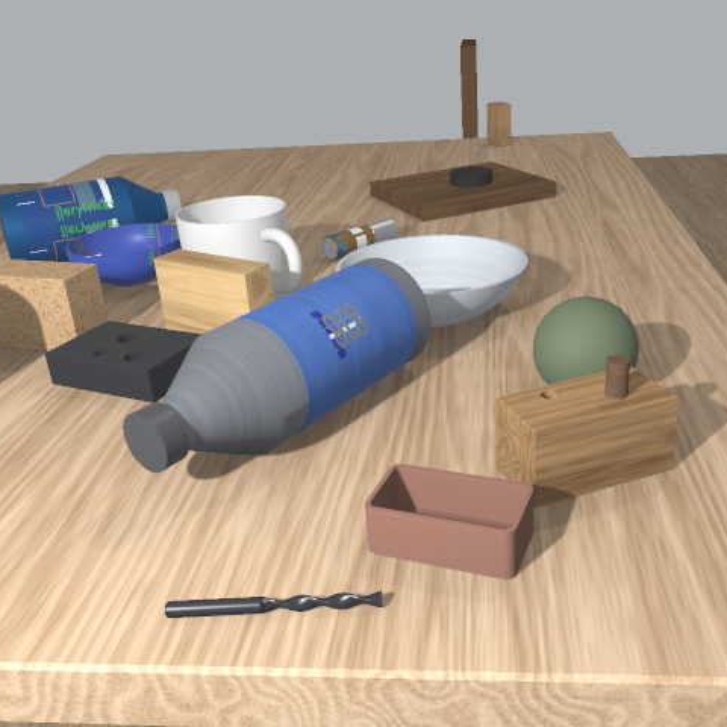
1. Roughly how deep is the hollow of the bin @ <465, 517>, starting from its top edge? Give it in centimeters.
2 centimetres
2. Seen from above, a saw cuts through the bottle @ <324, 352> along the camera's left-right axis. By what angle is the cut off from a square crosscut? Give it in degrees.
40 deg
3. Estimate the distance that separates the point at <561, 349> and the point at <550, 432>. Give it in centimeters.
9 centimetres
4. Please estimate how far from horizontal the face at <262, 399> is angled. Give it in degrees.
77 deg
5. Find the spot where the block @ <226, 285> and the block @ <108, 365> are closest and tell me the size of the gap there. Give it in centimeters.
3 centimetres
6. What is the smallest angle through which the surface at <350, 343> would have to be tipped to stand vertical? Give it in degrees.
22 deg
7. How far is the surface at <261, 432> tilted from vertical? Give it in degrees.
18 deg
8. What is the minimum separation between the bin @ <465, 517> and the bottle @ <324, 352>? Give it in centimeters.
6 centimetres
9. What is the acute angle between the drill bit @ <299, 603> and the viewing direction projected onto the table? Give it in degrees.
86 deg
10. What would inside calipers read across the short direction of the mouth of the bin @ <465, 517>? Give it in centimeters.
3 centimetres
